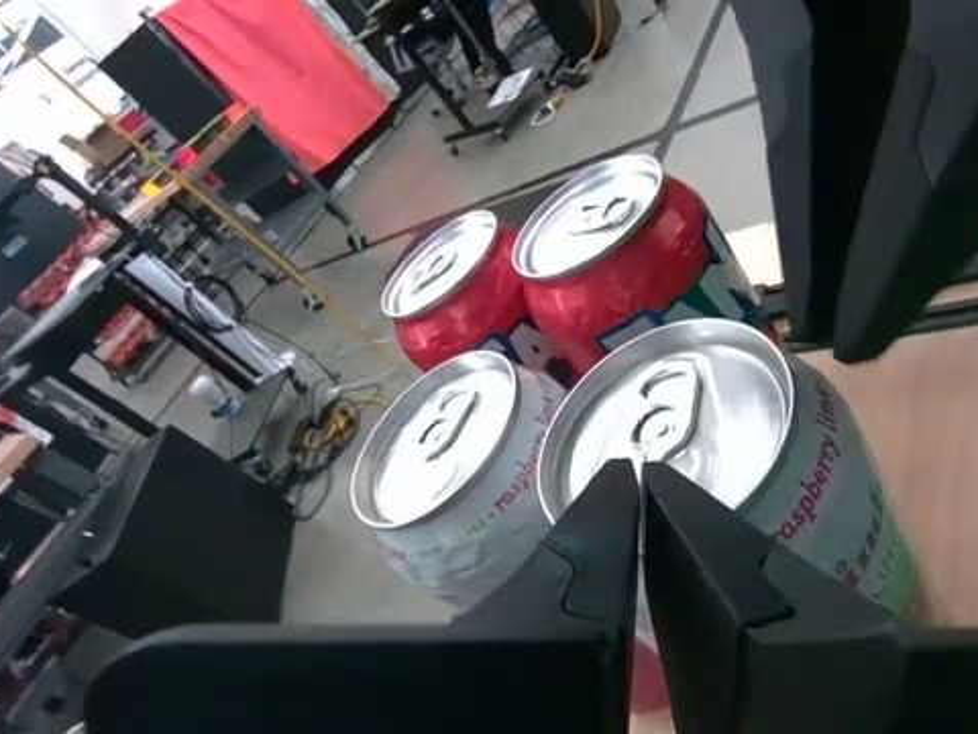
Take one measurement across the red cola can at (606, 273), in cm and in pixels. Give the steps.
True size ≈ 6.0 cm
Opposite edges: (529, 302), (720, 231)
Size in the image = sqrt((720 - 529)^2 + (302 - 231)^2) = 204 px
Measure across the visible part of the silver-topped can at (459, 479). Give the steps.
True size ≈ 5.8 cm
Opposite edges: (393, 568), (539, 374)
Size in the image = sqrt((539 - 393)^2 + (568 - 374)^2) = 243 px
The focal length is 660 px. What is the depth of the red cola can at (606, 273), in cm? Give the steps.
Depth = focal length * true size / size in the image = 660 * 6.0 / 204 = 19.4 cm
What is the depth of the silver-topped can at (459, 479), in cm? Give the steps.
Depth = focal length * true size / size in the image = 660 * 5.8 / 243 = 15.8 cm
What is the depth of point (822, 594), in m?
0.063
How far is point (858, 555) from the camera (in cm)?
11.7
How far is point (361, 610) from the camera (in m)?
1.901
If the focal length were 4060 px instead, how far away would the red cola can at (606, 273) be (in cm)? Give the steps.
Depth = focal length * true size / size in the image = 4060 * 6.0 / 204 = 119.4 cm
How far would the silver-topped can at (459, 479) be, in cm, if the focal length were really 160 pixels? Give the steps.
Depth = focal length * true size / size in the image = 160 * 5.8 / 243 = 3.8 cm
